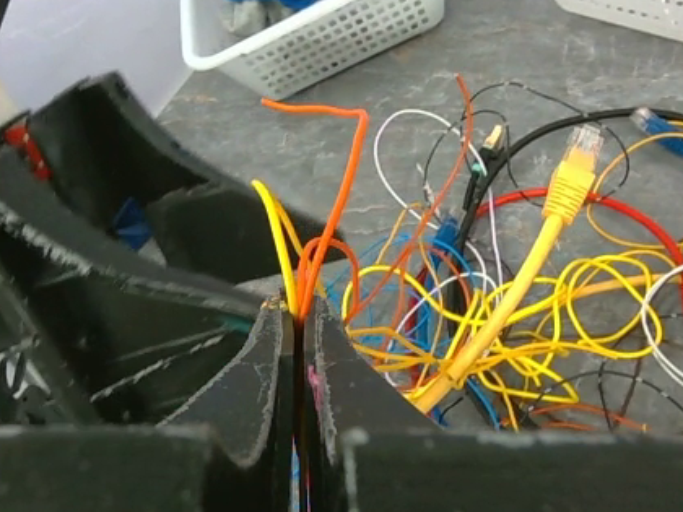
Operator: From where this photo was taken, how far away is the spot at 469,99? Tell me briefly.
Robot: 53.9 cm.
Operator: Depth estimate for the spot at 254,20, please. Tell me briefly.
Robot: I'd say 60.4 cm.
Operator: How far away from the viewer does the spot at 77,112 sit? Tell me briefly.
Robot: Estimated at 23.7 cm.
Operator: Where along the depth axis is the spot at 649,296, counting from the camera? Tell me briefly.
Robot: Roughly 39.0 cm from the viewpoint.
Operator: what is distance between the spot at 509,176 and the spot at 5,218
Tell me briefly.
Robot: That's roughly 38.8 cm.
